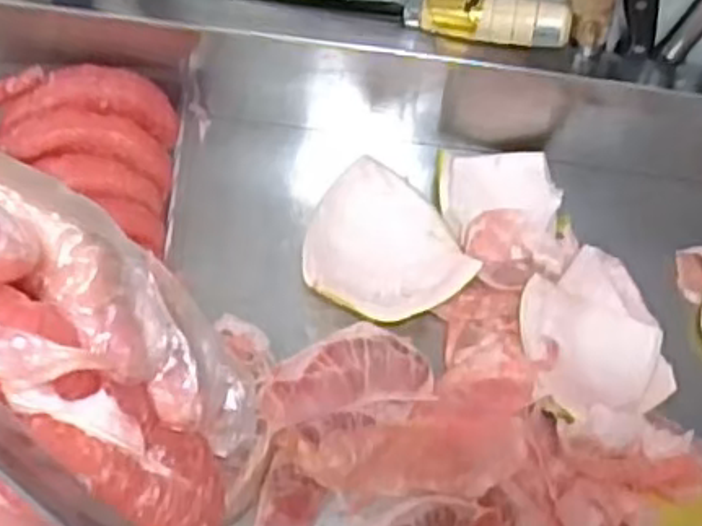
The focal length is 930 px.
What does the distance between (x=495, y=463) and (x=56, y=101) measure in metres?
0.34

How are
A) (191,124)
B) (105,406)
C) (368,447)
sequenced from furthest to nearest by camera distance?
(191,124) → (368,447) → (105,406)

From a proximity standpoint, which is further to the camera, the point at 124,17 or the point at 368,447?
the point at 124,17

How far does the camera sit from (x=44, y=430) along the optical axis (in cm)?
16.1

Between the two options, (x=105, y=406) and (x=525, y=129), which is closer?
(x=105, y=406)

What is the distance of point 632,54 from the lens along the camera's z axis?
0.57m

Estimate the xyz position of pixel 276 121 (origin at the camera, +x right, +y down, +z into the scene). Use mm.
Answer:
(-51, -97, 635)

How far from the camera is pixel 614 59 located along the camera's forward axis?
57.6 centimetres

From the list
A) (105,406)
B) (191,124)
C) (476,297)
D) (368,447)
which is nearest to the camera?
(105,406)

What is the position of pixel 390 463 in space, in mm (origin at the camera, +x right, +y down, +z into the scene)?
(23, 116, 543)

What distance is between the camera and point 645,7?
0.53 m

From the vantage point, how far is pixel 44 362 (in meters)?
0.15

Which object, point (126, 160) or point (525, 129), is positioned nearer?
point (126, 160)

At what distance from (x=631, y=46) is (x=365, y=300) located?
8.73 inches

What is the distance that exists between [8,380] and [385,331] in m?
0.42

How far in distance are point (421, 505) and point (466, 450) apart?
0.144 ft

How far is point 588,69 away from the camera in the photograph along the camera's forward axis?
1.905 ft

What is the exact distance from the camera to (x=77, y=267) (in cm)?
16.6

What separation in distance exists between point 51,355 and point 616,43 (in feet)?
1.62

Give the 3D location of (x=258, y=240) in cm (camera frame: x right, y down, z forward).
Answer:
(-6.2, -1.5, 62.3)

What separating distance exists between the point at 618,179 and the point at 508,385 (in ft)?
0.73

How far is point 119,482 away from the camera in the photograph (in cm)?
17.0

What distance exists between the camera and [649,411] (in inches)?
21.64
